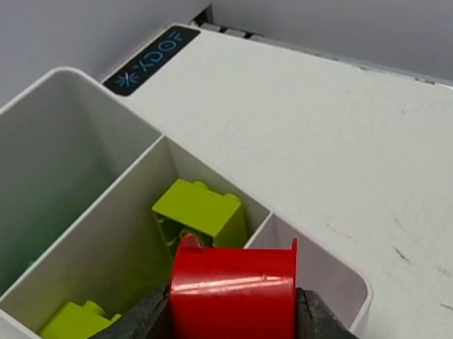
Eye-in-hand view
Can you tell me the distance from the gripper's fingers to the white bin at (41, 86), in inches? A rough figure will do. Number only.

5

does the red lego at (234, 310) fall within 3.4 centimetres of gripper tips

yes

